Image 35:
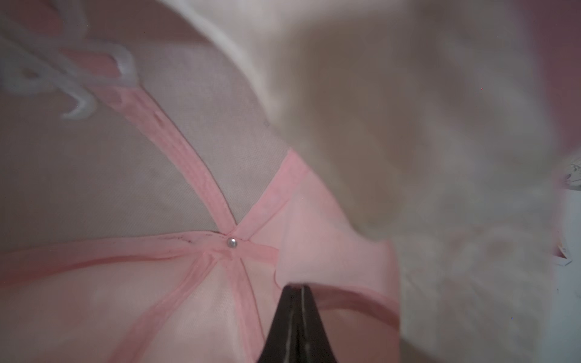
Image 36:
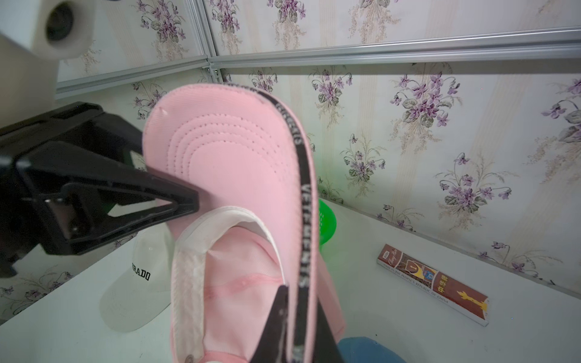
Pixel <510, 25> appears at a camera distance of 30 centimeters.
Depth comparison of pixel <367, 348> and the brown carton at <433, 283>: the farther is the brown carton at <433, 283>.
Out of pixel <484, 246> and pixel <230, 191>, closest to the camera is pixel <230, 191>.
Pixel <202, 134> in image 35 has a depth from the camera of 9 centimeters.
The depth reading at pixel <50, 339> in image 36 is 41 centimeters.
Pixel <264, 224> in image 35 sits 11 centimeters from the camera.
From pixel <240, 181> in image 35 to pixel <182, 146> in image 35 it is 3 centimeters.
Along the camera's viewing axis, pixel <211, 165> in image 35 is 10 centimeters out.
